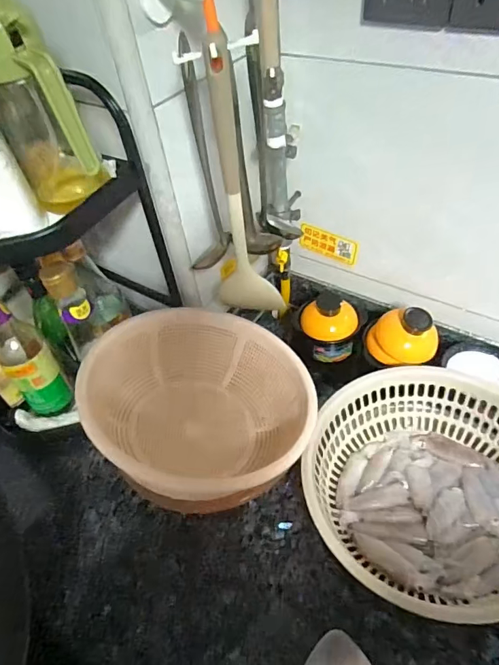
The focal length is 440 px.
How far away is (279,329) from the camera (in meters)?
0.80

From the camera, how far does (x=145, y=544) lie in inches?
22.66

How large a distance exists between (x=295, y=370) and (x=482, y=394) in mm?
236

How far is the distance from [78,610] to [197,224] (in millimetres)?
502

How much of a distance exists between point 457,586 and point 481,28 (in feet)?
1.81

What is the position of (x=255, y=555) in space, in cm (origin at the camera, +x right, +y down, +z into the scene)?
(0.8, 27.5, 55.0)

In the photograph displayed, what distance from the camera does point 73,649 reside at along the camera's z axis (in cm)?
50.9

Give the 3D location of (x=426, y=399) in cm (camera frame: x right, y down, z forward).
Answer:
(24.1, 9.1, 60.4)

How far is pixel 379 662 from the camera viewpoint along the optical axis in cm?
46.2

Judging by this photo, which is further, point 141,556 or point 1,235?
point 141,556

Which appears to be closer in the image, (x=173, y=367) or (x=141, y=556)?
(x=141, y=556)

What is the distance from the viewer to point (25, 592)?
0.54 m

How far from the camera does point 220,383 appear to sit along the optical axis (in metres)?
0.66

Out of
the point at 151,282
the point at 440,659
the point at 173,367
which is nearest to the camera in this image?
the point at 440,659

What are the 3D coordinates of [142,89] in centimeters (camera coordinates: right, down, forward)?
(-10.9, -24.8, 45.2)

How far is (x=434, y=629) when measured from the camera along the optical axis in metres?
0.48

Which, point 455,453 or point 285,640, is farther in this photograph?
point 455,453

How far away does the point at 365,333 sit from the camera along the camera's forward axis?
2.206ft

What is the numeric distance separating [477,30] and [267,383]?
17.71 inches

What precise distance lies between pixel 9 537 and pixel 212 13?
2.085 feet

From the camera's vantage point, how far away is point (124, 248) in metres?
0.68

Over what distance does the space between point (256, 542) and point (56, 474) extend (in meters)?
0.30

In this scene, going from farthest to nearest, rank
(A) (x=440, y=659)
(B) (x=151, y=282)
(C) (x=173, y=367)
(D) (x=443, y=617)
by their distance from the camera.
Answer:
(B) (x=151, y=282)
(C) (x=173, y=367)
(A) (x=440, y=659)
(D) (x=443, y=617)
